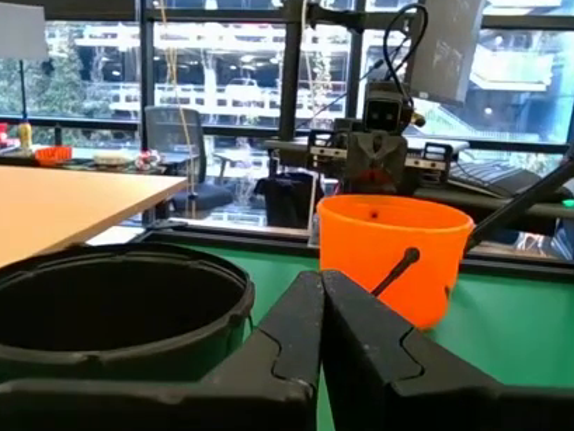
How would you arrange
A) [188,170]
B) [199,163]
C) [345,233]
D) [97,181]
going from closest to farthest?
1. [345,233]
2. [97,181]
3. [188,170]
4. [199,163]

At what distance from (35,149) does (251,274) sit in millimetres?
1971

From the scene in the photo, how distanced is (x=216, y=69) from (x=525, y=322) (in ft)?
10.501

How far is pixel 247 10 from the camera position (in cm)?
335.7

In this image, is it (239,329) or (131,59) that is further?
(131,59)

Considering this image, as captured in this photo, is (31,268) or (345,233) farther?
(345,233)

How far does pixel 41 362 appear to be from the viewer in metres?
0.196

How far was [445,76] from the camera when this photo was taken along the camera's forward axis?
45.68 inches

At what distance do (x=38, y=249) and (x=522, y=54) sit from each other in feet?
11.631

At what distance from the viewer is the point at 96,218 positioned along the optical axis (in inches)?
33.50

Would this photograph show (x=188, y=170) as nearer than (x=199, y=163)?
Yes

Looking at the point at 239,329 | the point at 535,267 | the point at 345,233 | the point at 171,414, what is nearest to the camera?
the point at 171,414

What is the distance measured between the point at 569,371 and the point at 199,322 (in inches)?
15.17

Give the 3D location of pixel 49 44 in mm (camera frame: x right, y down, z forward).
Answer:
(-1831, -1319, 3371)

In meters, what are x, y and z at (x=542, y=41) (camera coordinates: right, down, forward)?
(1.791, -1.226, 3.277)

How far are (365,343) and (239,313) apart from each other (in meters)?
0.194

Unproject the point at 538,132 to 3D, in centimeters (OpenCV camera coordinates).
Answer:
(182.1, -60.3, 339.6)

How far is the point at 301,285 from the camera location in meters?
0.096

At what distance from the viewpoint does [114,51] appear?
339.0cm

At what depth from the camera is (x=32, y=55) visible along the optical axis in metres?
3.108

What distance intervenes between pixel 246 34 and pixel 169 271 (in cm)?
330.5

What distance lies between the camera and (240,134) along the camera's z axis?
349.9cm

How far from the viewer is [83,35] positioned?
3369 millimetres
